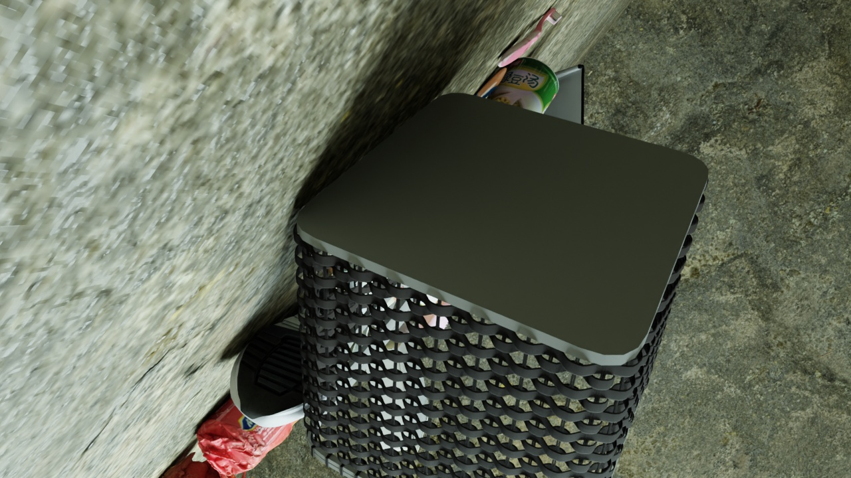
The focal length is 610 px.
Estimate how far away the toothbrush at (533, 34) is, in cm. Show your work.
Edge pixels: (500, 67), (557, 11)
True span across the view ≈ 8.8 cm
Span in the image = √((557 - 500)² + (67 - 11)²) = 80 px
Distance = focal length · true span / span in the image = 610 · 8.8 / 80 = 67.1 cm
